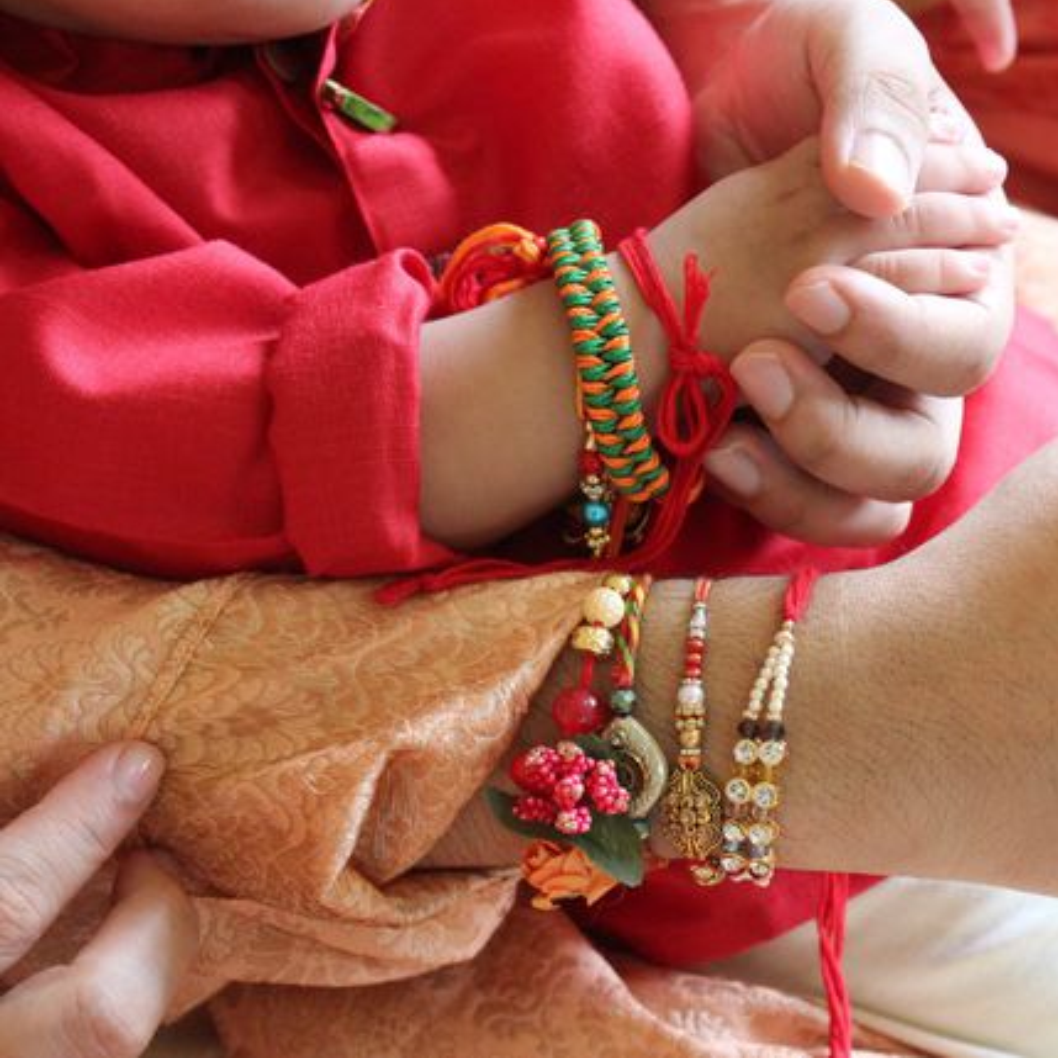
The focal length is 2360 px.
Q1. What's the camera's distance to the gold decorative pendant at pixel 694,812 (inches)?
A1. about 18 inches

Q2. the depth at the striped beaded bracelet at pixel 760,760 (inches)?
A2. about 18 inches

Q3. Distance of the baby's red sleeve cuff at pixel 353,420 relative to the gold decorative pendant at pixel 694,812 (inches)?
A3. about 4 inches

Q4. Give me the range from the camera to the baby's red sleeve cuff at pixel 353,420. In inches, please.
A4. about 18 inches

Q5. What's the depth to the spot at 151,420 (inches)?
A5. about 18 inches

